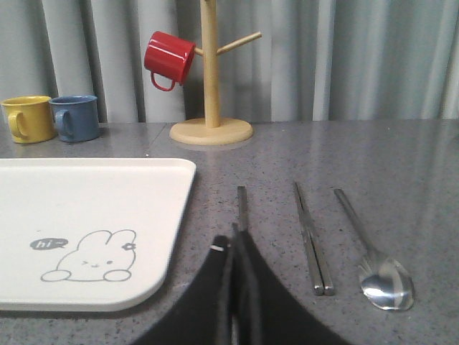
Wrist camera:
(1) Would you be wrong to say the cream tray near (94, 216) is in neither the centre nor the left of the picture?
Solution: yes
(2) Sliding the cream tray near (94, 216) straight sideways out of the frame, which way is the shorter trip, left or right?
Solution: left
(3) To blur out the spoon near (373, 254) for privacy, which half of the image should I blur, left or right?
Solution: right
